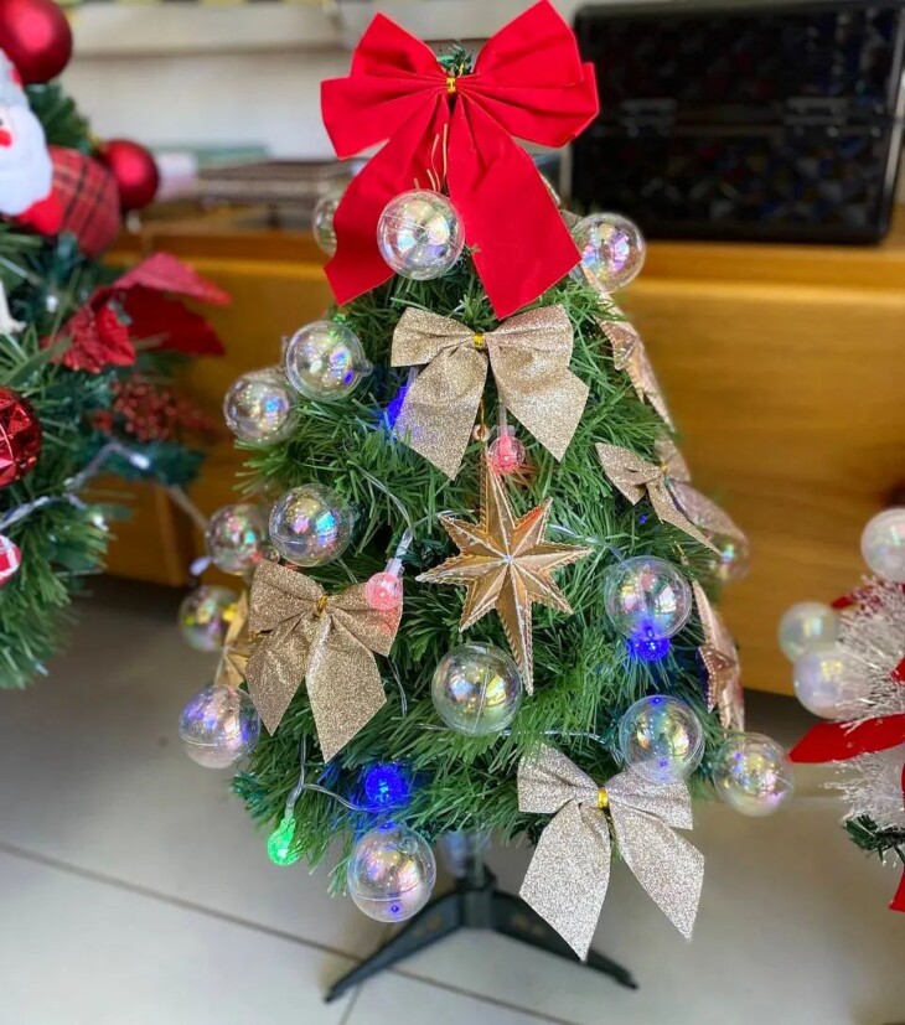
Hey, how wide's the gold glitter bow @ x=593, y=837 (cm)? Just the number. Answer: 9.9
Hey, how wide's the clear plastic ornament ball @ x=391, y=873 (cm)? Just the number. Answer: 4.6
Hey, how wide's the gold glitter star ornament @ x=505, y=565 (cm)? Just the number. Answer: 7.9
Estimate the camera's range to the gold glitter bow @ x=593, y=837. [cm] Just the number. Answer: 66.4
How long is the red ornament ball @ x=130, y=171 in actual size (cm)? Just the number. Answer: 5.0
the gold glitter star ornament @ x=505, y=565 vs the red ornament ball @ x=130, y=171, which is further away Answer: red ornament ball
